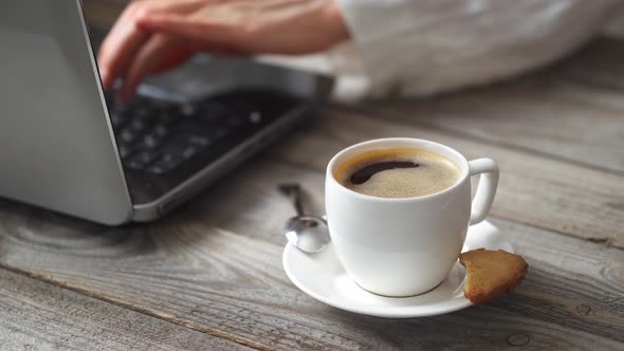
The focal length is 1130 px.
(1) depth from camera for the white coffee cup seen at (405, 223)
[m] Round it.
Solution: About 0.68m
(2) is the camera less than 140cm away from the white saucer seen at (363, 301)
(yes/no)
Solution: Yes
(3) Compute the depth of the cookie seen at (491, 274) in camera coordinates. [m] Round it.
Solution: About 0.71m
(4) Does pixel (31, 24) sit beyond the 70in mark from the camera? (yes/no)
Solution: No
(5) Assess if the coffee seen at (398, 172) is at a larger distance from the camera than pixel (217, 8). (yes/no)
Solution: No
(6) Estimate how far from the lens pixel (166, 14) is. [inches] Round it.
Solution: About 39in
